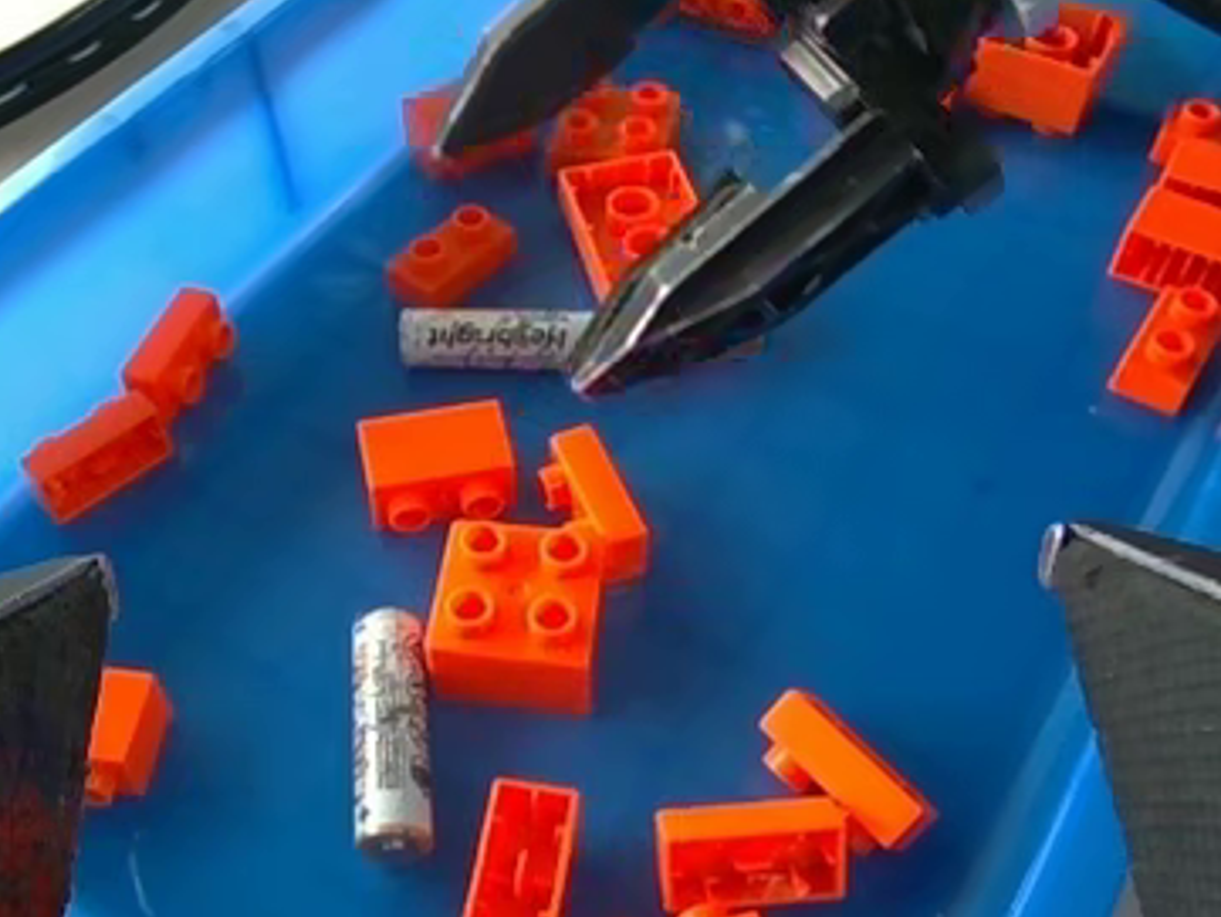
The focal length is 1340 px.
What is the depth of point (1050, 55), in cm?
30.7
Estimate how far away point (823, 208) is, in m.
0.229
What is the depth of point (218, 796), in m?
0.232
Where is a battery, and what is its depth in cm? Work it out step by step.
Position in the image: (390, 763)
Edges: (392, 610), (392, 857)
Span in the image = 857 − 610 = 247 px
Physical span ≈ 4.3 cm
Distance = focal length × physical span ÷ span in the image = 1340 × 4.3 ÷ 247 = 23.3 cm
